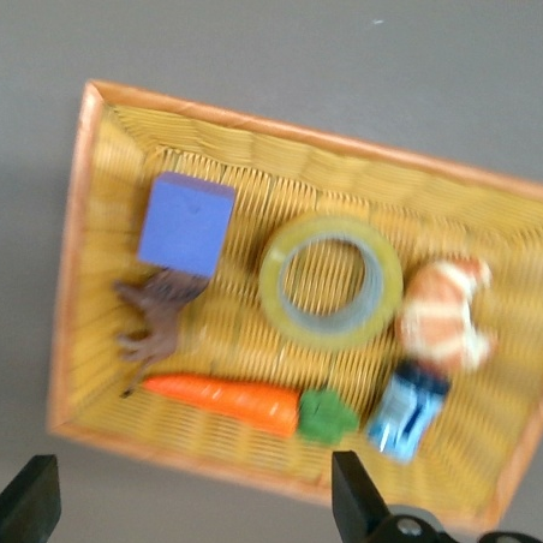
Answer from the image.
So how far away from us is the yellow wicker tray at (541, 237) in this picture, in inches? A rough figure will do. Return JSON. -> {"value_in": 14}
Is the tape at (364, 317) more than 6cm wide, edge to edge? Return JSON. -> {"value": true}
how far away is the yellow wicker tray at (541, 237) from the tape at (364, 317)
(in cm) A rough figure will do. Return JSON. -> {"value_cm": 15}
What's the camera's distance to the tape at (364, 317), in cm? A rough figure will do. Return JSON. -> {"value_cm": 38}
